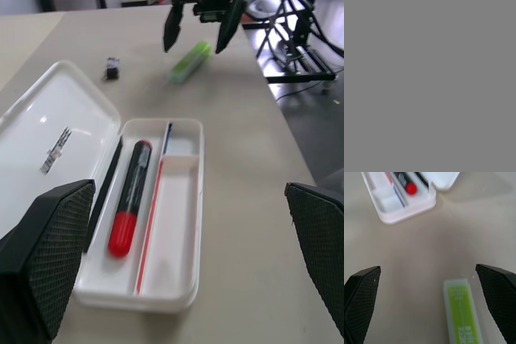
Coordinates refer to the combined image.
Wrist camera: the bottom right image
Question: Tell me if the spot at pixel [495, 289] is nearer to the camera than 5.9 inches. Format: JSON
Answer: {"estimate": true}

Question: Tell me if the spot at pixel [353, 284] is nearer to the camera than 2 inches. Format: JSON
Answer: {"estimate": false}

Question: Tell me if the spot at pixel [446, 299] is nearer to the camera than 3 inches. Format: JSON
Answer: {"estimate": false}

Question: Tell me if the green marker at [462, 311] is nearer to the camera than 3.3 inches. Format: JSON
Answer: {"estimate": false}

